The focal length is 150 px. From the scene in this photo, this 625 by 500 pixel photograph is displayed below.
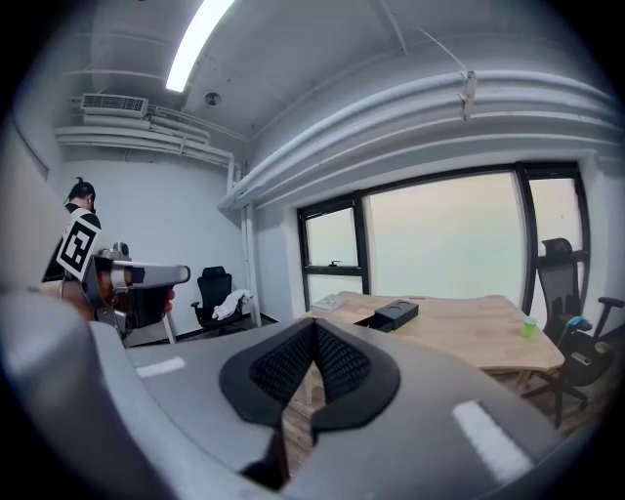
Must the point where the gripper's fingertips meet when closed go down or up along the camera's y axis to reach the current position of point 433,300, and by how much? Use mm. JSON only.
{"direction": "down", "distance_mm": 332}

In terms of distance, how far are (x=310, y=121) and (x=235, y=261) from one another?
235.2 cm

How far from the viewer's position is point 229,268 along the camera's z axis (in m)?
2.280

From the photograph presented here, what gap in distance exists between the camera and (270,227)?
209.5 centimetres

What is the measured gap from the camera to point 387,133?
84.4 centimetres

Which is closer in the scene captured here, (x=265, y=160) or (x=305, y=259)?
(x=265, y=160)

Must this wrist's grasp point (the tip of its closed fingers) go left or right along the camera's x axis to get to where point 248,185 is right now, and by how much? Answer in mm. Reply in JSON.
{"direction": "left", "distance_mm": 748}

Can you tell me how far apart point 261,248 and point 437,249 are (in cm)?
232.1

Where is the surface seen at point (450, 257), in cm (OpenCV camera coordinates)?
(125.1, 8.7, 107.4)

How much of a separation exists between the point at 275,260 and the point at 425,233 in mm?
1848

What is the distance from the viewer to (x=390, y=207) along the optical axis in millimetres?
1406

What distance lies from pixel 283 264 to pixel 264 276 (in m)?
0.588

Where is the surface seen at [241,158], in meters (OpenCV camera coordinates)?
(-1.301, -1.591, 2.241)

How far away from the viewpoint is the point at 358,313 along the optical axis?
3.004ft

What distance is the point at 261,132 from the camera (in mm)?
1981

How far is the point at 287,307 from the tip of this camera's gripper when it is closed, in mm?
2064

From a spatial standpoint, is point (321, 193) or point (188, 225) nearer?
point (321, 193)

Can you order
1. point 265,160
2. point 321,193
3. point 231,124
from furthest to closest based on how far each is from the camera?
point 231,124
point 321,193
point 265,160

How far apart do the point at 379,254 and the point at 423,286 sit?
558 millimetres

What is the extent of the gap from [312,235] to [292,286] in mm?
751

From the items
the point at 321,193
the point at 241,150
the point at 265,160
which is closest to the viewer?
the point at 265,160

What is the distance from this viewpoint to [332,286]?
1.868 meters

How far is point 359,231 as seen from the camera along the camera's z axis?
153.3cm

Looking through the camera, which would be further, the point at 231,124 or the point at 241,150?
the point at 241,150

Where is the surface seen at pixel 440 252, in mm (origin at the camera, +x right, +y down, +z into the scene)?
(1174, 43, 1129)

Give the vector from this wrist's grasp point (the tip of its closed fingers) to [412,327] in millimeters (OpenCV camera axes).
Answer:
(526, 371, 536)

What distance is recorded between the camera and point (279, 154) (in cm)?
110.2
